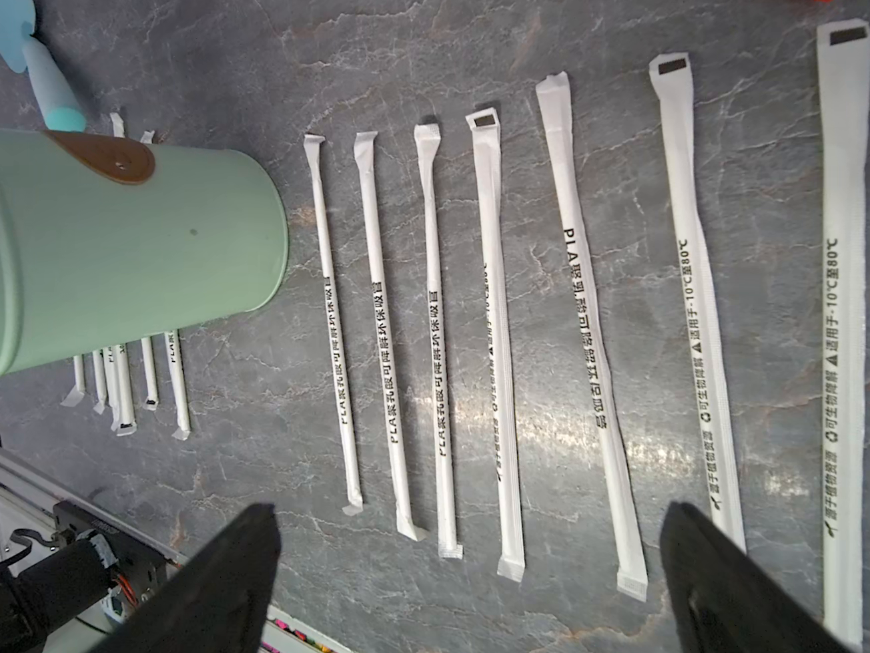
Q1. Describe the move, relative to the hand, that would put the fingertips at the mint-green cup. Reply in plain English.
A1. Should be 17.6 cm to the left, 1.3 cm up and 9.7 cm forward.

